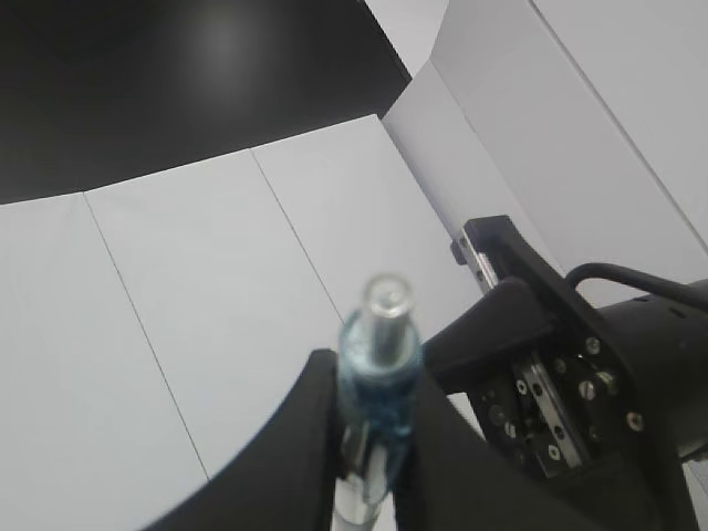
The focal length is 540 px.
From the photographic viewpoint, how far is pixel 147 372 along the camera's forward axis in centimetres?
78.1

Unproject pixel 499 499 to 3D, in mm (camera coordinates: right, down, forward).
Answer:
(18, 31, 67)

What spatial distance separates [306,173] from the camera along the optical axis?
1.035 metres

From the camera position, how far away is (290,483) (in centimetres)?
7.0

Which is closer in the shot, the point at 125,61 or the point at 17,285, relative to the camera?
the point at 17,285

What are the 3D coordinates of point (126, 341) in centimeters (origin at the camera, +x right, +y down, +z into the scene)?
(-33.0, 13.5, 79.3)

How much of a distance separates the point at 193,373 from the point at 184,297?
0.397 feet

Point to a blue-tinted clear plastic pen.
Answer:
(378,332)

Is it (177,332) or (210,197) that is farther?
(210,197)

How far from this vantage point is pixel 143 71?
127.5 cm

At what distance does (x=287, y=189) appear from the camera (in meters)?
1.004

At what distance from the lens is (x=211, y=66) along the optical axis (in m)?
1.334

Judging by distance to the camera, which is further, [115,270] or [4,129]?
[4,129]

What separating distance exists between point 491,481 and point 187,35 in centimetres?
147.4

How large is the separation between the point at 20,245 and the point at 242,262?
32.5 cm

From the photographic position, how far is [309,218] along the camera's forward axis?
0.981 meters

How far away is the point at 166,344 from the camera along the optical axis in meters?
0.808
